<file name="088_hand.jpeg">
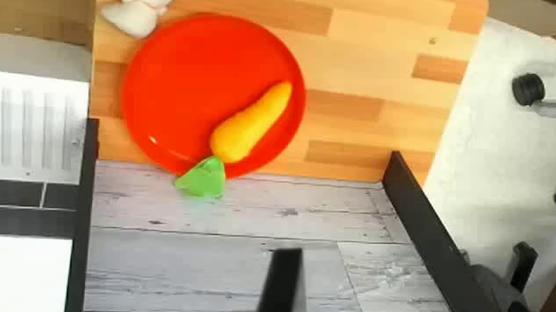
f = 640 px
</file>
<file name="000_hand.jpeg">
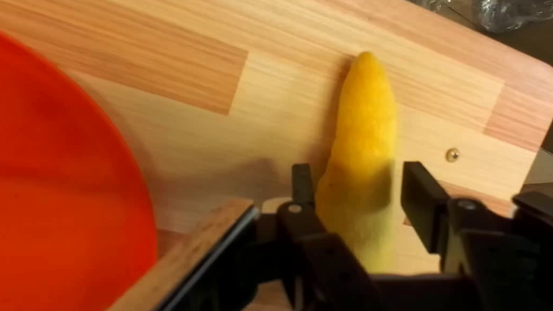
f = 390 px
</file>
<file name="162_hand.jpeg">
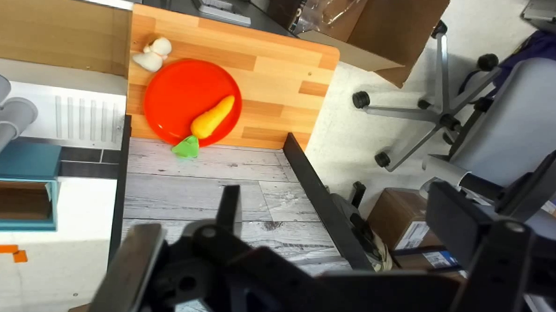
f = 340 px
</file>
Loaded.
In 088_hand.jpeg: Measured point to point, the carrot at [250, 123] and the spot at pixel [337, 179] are 5.5 inches apart.
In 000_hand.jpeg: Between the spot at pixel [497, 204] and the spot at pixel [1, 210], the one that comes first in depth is the spot at pixel [1, 210].
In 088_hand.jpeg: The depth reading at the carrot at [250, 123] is 26.7 inches.
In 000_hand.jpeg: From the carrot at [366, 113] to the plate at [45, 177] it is 5.6 inches.
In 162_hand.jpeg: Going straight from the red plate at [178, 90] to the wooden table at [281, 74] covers 8.0 inches.
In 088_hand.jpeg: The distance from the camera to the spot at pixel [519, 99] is 50.0 inches.
